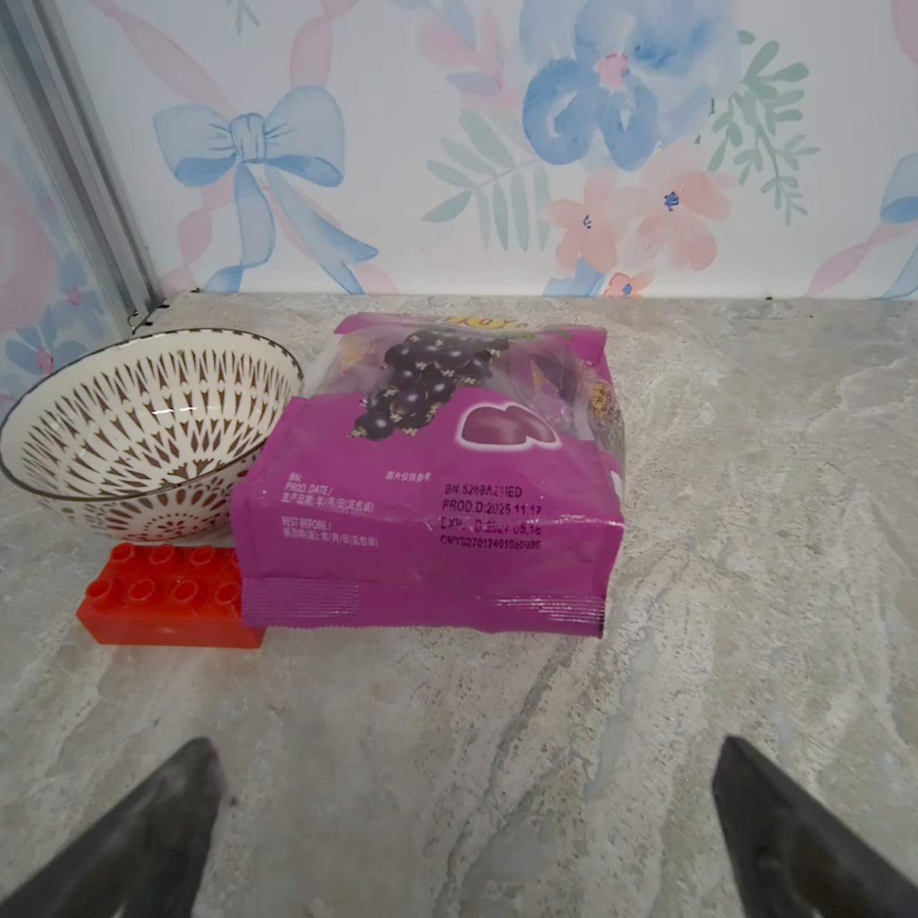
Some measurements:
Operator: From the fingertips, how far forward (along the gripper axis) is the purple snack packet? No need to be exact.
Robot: 8cm
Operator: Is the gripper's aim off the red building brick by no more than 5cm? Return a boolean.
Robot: false
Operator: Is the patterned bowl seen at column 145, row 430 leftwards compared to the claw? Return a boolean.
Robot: true
